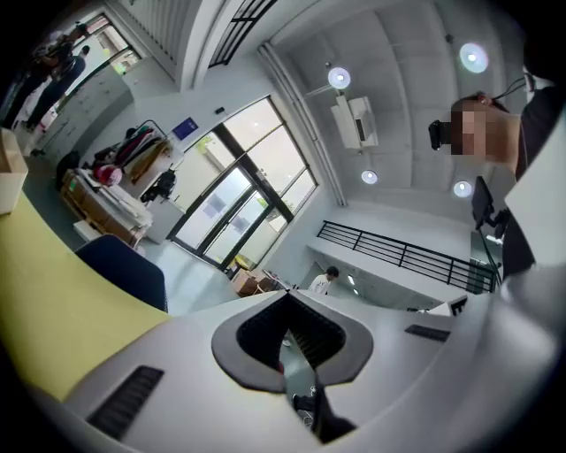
Query: How much distance separates the camera from the spot at x=188, y=178? No need to be exact.
Result: 2.4 m
Query: Please tell me the depth of the spot at x=335, y=177 as seen from the camera. No need to be exact.
Result: 4.6 m
Query: Range to the spot at x=236, y=176? No need to be exact.
Result: 3.2 m
Query: How far back from the lens is the spot at x=340, y=138? No need to be exact.
Result: 4.1 m
Query: Would you say the spot at x=336, y=188 or the spot at x=175, y=291 is farther from the camera?
Result: The spot at x=336, y=188
Query: Give me the range from the camera to the spot at x=379, y=297. No need to be exact.
Result: 4.7 m
Query: Based on this photo, what's the distance between the spot at x=379, y=297 and the spot at x=336, y=188? No need to be exact.
Result: 5.1 m
